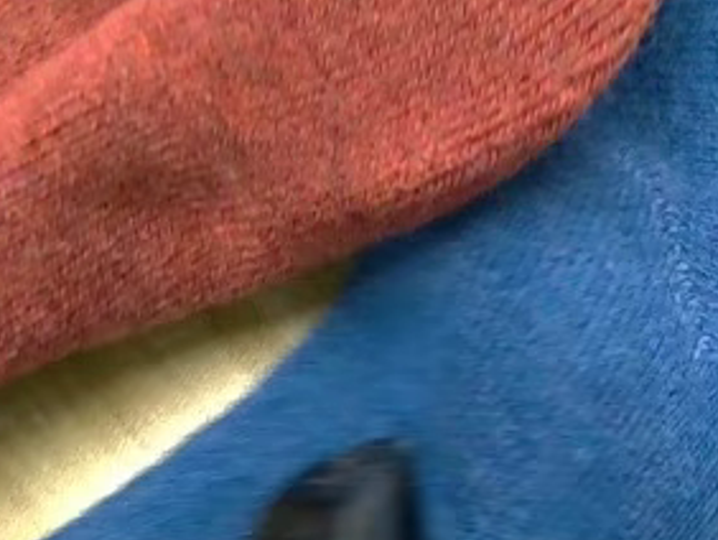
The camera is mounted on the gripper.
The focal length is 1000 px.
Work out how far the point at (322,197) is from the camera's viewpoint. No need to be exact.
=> 11 cm
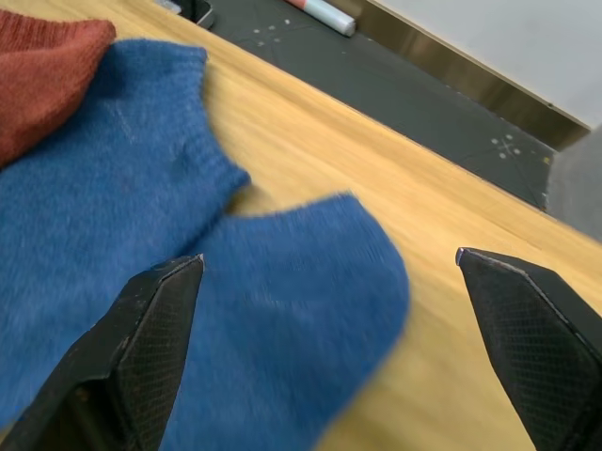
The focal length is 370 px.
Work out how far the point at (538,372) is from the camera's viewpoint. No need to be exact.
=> 7 cm
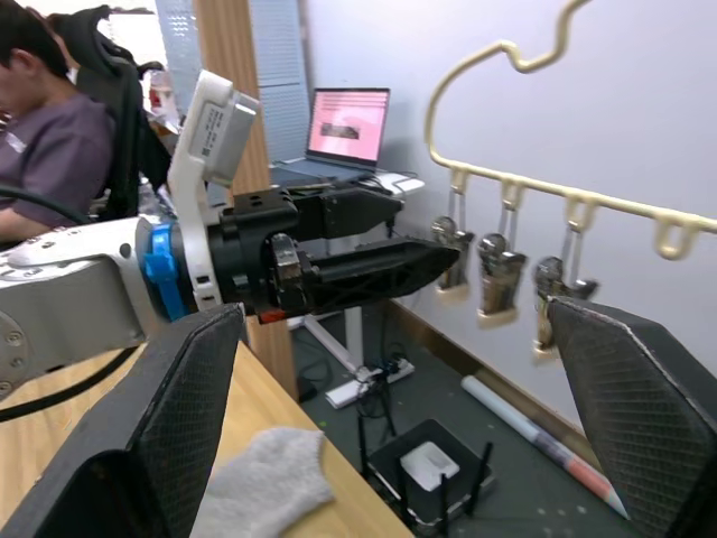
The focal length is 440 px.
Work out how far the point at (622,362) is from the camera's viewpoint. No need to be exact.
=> 8 cm
